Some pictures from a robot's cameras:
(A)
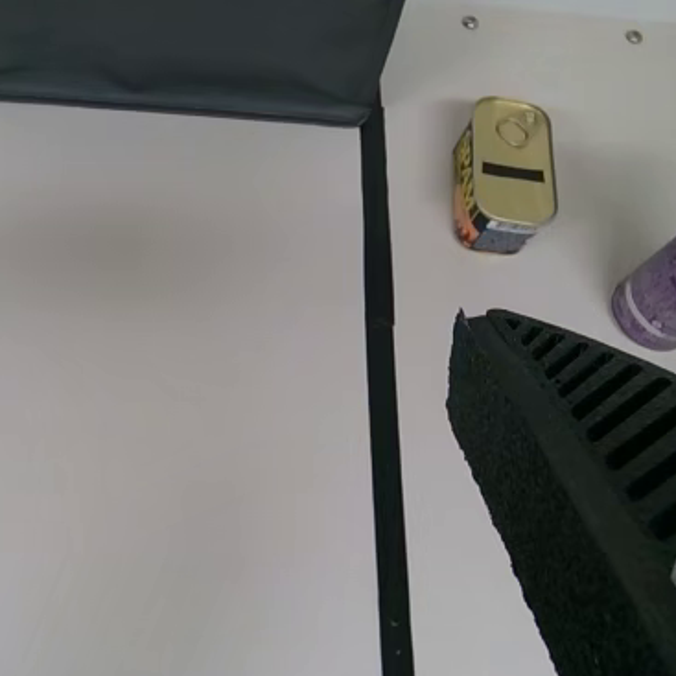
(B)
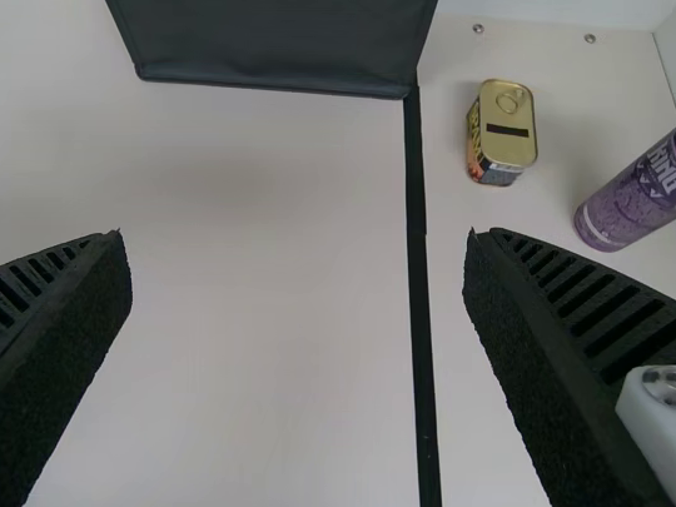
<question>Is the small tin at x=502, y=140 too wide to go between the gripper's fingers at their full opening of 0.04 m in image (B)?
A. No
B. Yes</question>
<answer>B</answer>
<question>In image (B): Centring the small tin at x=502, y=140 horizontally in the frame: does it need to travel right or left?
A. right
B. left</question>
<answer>B</answer>
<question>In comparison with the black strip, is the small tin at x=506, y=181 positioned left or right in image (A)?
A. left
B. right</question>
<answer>B</answer>
